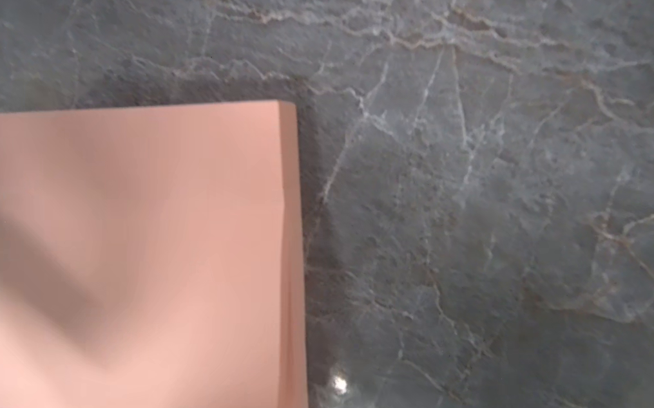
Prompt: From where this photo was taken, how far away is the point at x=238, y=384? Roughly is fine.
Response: Roughly 4 in.

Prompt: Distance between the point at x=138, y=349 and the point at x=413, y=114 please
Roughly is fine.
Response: About 3 in apart.

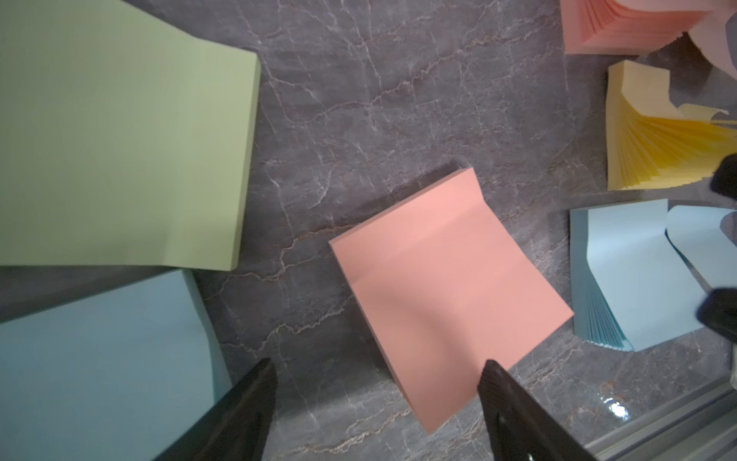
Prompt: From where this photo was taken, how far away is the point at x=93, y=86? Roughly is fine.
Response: Roughly 3 in.

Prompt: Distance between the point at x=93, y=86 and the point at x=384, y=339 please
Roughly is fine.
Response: About 5 in apart.

